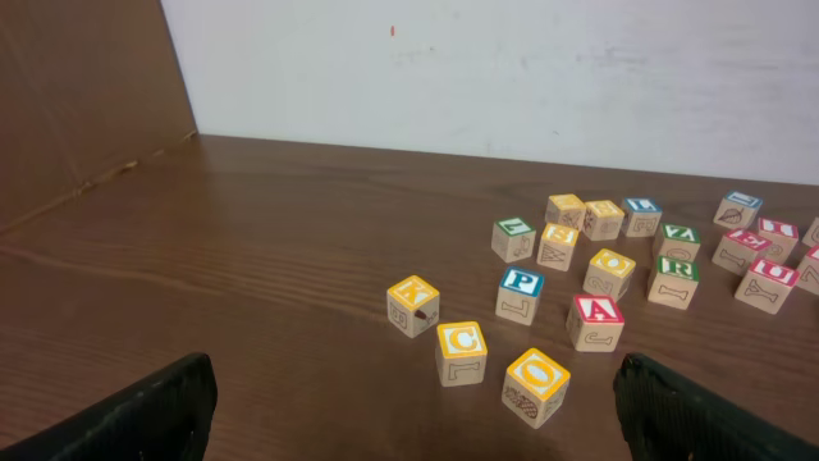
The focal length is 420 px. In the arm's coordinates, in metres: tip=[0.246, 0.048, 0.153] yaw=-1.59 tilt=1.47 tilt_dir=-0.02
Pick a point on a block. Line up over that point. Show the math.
Block: pixel (598, 319)
Where the gripper would land: below the picture
Error right in the picture ≈ 0.132 m
Error up in the picture ≈ 0.153 m
Picture right, in the arm's axes = (cos(yaw), sin(yaw)) = (cos(-1.59), sin(-1.59)) = (-0.019, -1.000)
Picture up, in the arm's axes = (-sin(yaw), cos(yaw)) = (1.000, -0.019)
Move = error right * picture right + error up * picture up = 0.132 * (-0.019, -1.000) + 0.153 * (1.000, -0.019) = (0.150, -0.135) m
Target = tip + move = (0.246, 0.048) + (0.150, -0.135) = (0.396, -0.087) m
Length of the move = sqrt(0.150^2 + (-0.135)^2) = 0.202 m
Lined up to begin with (within 0.02 m)? 0.202 >= 0.02, so no
